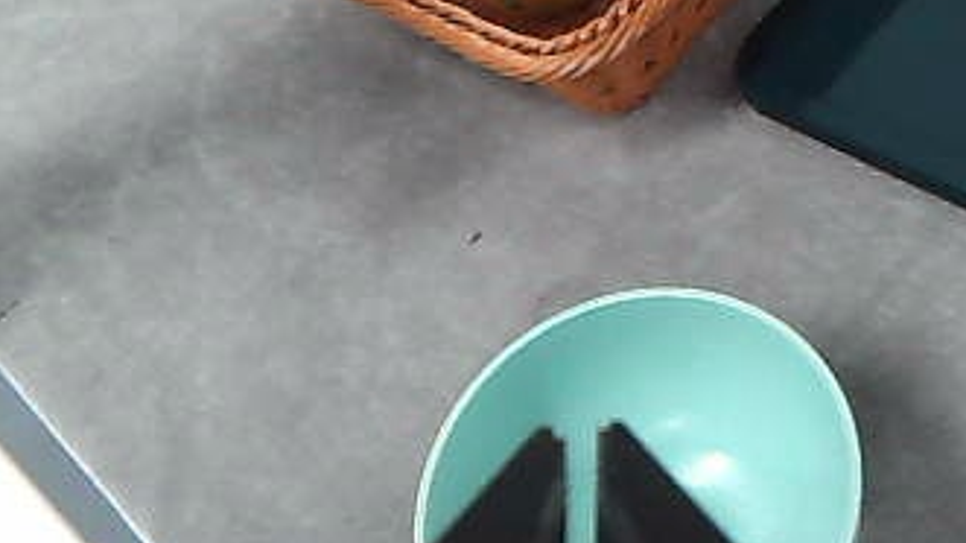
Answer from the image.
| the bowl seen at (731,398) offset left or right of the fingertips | Right: 4 cm |
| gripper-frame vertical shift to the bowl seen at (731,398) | Down: 13 cm |
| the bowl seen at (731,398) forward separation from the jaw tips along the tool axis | 22 cm |
